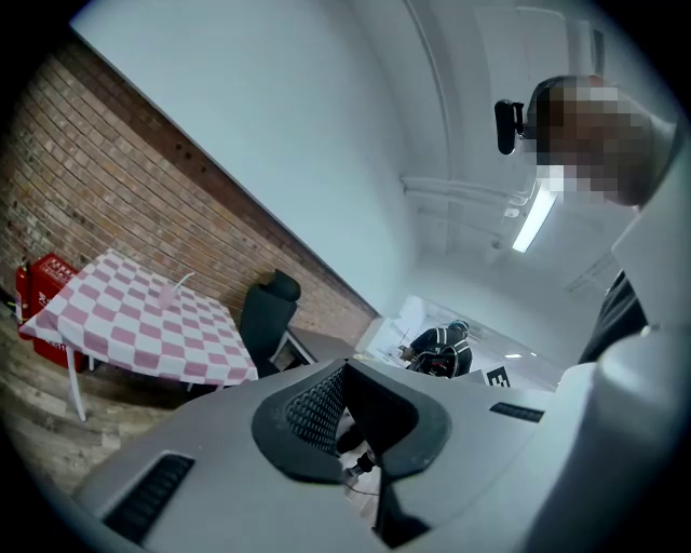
depth from camera for point 377,127
Give it in inches. Just the number. 45.1
How far do you reckon point 240,369 is from point 295,375? Give it in inches. Just the number. 28.1
When you look at this photo, can you tell me which of the two, point 240,369 or point 398,386, is positioned farther away from the camera that took it? point 240,369
